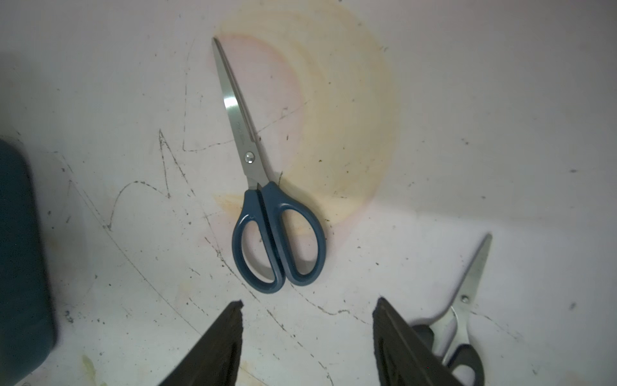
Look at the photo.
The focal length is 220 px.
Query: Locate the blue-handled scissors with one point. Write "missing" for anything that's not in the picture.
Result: <260, 174>
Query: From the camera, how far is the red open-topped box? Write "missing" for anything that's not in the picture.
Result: missing
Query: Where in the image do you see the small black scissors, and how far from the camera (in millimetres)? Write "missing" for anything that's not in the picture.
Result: <467, 300>, 134 millimeters
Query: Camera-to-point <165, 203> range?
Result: It's roughly 174 millimeters from the lens.
